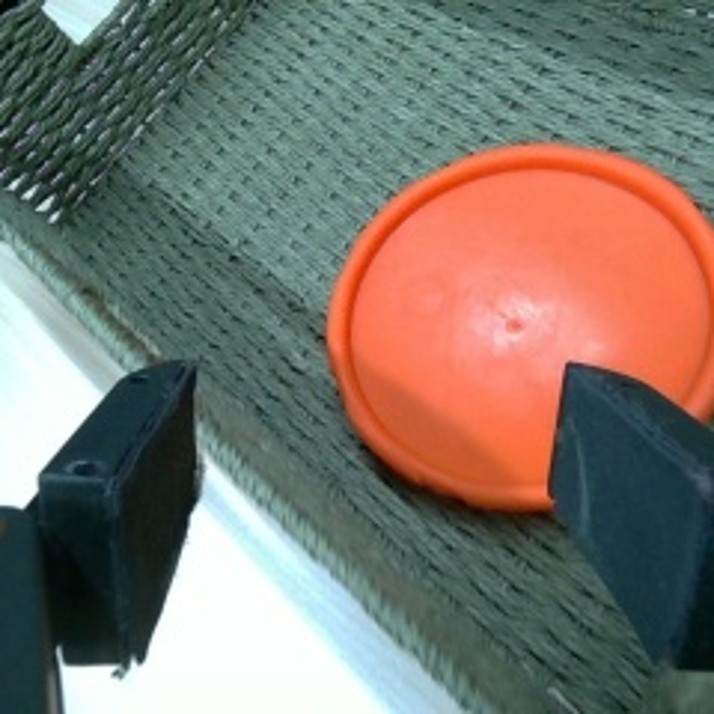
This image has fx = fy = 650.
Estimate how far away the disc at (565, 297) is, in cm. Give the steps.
Physical size ≈ 14.8 cm
Edges: (351, 421), (704, 218)
Apparent size = √((704 - 351)² + (421 - 218)²) = 407 px
Distance = focal length · physical size / apparent size = 650 · 14.8 / 407 = 23.6 cm
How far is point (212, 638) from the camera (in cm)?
27.4
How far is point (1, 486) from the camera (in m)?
0.35
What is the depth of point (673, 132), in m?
0.27
